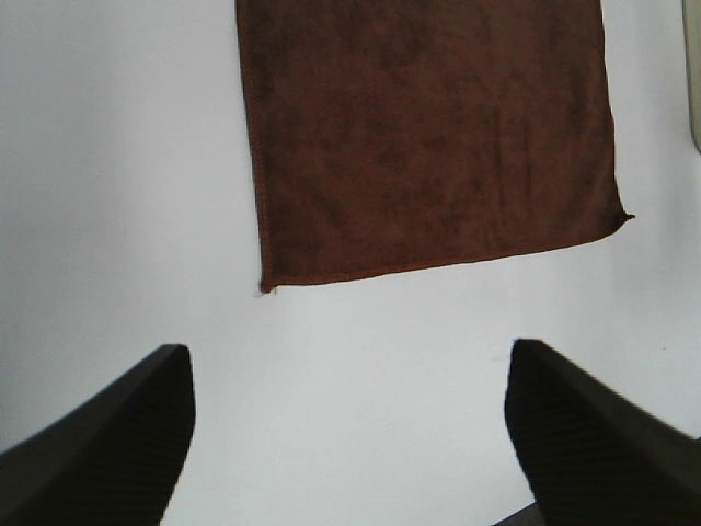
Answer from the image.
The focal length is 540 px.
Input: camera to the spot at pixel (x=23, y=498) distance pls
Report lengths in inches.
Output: 2.5
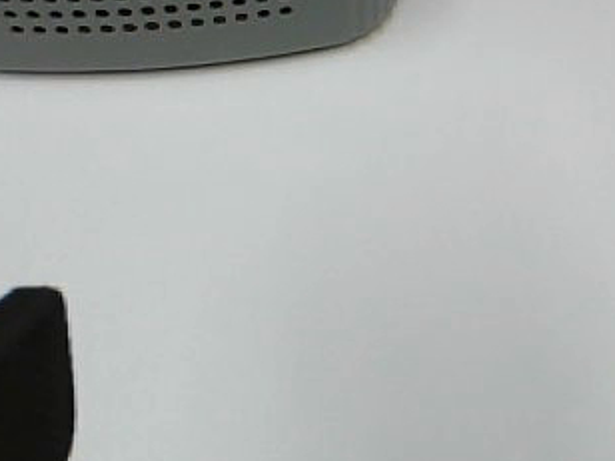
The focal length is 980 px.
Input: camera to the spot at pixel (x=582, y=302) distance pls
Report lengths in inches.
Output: 15.7
